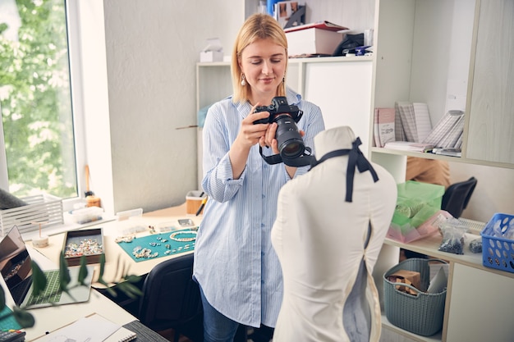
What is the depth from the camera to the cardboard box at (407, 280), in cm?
198.7
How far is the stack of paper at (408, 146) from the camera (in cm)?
188.3
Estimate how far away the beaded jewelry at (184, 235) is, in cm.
225.8
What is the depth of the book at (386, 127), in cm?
198.3
